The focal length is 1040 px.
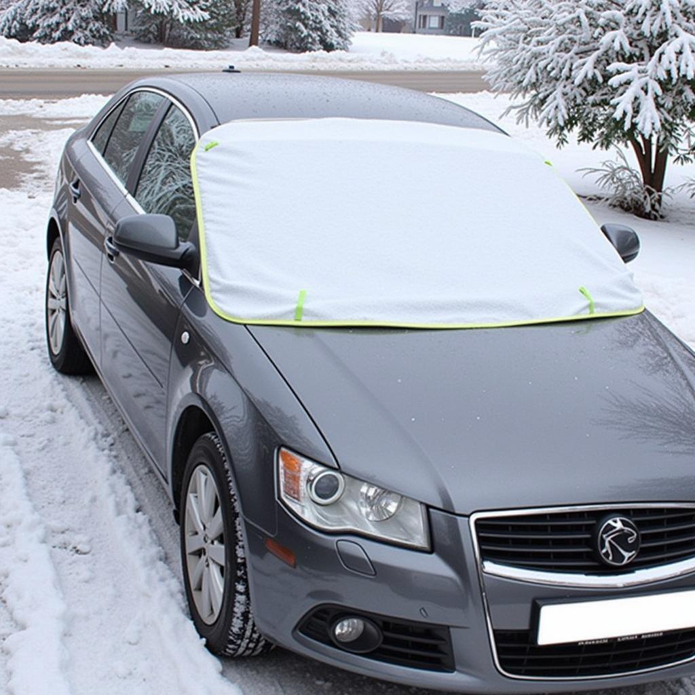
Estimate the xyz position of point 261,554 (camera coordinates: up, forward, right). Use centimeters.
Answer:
(-54, 270, -22)

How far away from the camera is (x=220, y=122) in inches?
154

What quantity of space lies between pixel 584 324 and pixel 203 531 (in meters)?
1.43

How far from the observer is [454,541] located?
2535mm

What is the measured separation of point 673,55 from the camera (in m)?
8.44

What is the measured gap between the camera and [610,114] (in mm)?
9117

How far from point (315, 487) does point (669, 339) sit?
155cm

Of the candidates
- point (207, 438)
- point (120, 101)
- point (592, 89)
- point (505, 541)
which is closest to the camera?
point (505, 541)

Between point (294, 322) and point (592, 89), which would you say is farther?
point (592, 89)

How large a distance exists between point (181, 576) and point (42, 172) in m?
7.93

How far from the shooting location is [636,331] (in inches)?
138

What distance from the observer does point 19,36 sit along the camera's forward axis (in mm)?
33094

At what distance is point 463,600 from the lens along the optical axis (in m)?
2.52

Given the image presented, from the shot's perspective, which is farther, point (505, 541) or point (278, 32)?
point (278, 32)

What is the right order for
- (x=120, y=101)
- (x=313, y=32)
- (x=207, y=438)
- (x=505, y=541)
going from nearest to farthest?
1. (x=505, y=541)
2. (x=207, y=438)
3. (x=120, y=101)
4. (x=313, y=32)

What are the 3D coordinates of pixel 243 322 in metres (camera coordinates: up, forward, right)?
(0.08, 3.18, -0.32)

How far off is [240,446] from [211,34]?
34.7 meters

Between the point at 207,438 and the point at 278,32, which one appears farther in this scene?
the point at 278,32

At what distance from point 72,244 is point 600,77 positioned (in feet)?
18.2

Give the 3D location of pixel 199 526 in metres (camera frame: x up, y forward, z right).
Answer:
(-0.54, 3.13, -0.45)

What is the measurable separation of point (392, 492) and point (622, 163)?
36.0 ft

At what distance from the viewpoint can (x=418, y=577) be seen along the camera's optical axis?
252 cm

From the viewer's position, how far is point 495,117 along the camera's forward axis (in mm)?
17344
